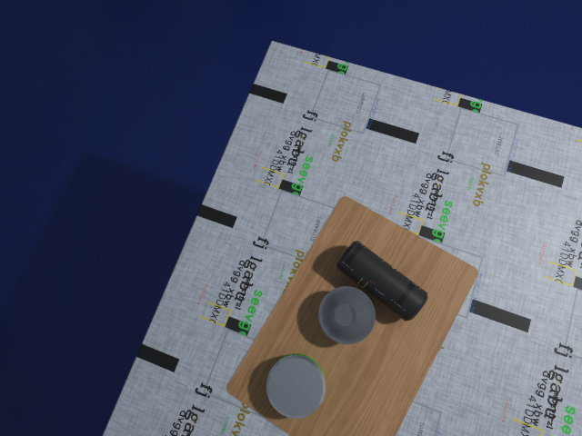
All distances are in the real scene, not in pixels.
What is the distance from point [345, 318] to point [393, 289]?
9.3 cm

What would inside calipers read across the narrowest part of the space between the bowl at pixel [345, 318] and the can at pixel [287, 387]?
4.1 cm

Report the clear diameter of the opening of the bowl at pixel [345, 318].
8.0 cm

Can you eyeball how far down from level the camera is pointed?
76 degrees

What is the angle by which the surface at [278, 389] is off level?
0 degrees

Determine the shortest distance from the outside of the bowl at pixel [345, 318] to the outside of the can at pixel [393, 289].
0.6 cm

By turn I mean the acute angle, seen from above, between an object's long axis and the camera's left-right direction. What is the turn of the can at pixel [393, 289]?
39 degrees

